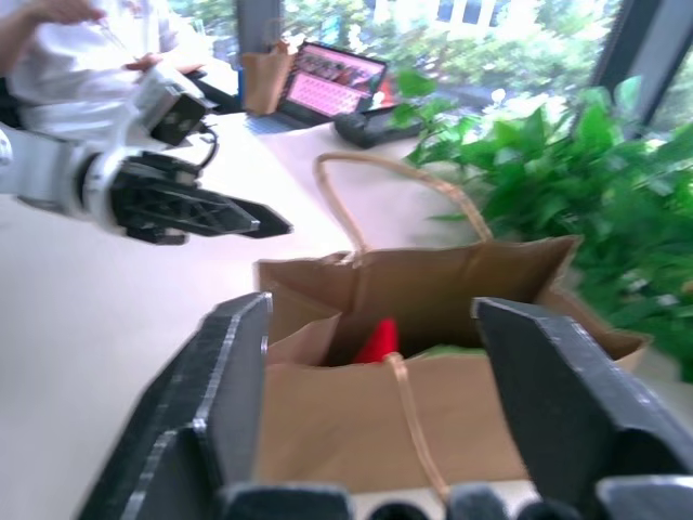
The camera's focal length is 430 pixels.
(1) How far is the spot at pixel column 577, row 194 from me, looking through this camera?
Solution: 0.494 meters
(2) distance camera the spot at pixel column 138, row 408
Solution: 0.063 meters
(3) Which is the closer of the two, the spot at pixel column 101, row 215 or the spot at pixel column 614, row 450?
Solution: The spot at pixel column 614, row 450
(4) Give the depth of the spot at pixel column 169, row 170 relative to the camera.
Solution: 0.302 meters
